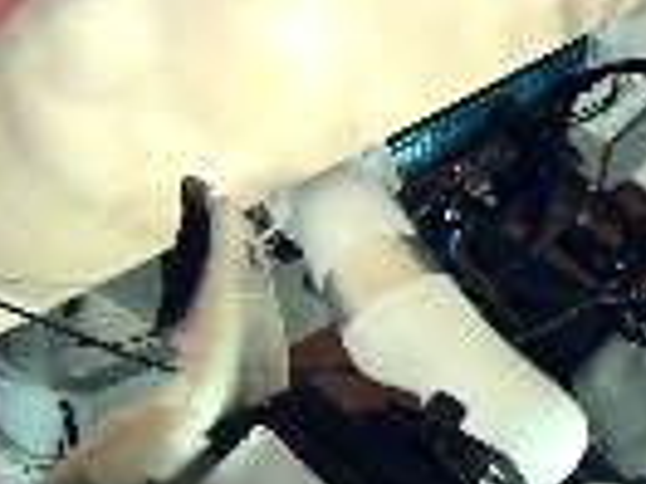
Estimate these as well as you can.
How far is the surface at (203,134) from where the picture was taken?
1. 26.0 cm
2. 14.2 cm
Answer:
1
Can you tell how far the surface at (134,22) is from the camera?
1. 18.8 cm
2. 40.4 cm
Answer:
1
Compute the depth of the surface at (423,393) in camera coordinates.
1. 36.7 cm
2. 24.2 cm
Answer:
2
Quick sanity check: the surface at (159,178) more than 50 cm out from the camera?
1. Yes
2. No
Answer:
2
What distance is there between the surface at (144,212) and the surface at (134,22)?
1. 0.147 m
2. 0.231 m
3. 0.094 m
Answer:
1
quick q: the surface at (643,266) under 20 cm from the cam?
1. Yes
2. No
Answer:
2
